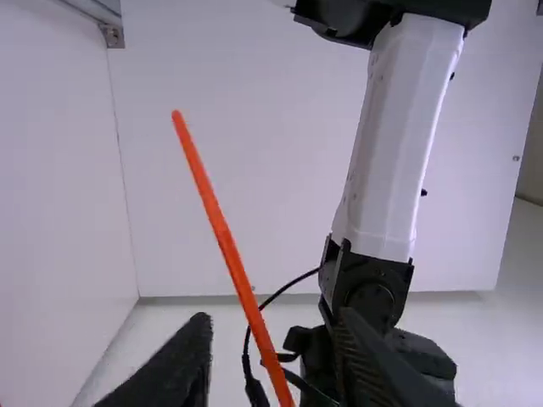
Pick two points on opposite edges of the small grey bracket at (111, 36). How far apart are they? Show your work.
Real size ≈ 4.4 cm
Endpoints: (111, 25), (111, 47)
Apparent size = 47 - 25 = 22 px
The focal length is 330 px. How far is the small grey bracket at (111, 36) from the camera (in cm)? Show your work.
Distance = focal length × real size / apparent size = 330 × 4.4 / 22 = 66.0 cm
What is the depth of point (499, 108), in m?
0.779
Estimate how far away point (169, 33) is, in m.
0.705
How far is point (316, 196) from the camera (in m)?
0.829
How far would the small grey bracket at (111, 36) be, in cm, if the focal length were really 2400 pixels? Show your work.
Distance = focal length × real size / apparent size = 2400 × 4.4 / 22 = 480.0 cm
